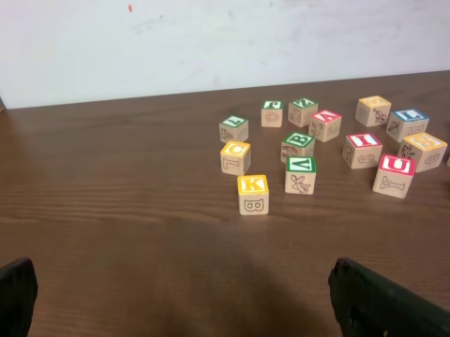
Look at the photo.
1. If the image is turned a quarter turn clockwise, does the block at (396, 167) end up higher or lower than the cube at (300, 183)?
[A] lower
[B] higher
A
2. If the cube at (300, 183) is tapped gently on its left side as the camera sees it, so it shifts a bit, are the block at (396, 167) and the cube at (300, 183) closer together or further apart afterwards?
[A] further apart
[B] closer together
B
